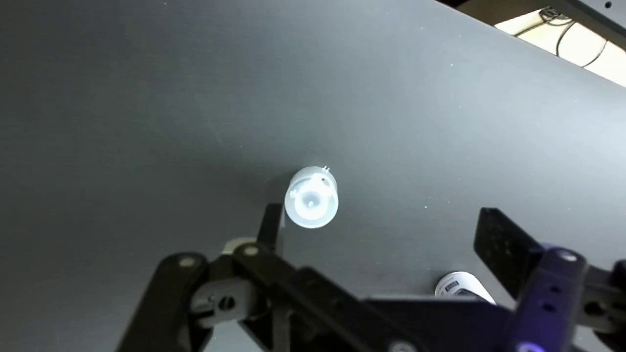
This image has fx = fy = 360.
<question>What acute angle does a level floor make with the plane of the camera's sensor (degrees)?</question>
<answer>15</answer>
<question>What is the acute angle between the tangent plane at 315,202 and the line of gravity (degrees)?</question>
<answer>87</answer>
